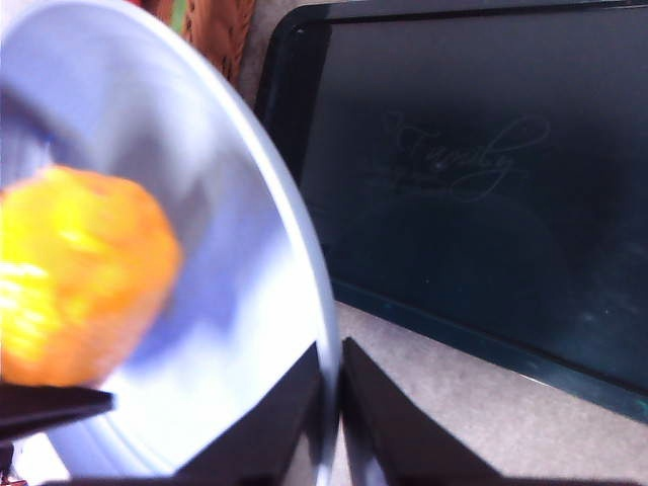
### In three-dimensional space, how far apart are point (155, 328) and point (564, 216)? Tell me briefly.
The segment joining point (155, 328) and point (564, 216) has a length of 16.1 cm.

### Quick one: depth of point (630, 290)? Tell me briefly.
The range from the camera to point (630, 290) is 16.9 cm.

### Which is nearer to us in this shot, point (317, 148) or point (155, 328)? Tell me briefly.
Of point (317, 148) and point (155, 328), the shallower in depth is point (155, 328).

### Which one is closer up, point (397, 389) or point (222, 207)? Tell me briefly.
Comparing point (397, 389) with point (222, 207), the nearer to the camera is point (397, 389).

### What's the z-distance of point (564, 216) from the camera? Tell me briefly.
Seen from the camera, point (564, 216) lies at a depth of 18.5 cm.

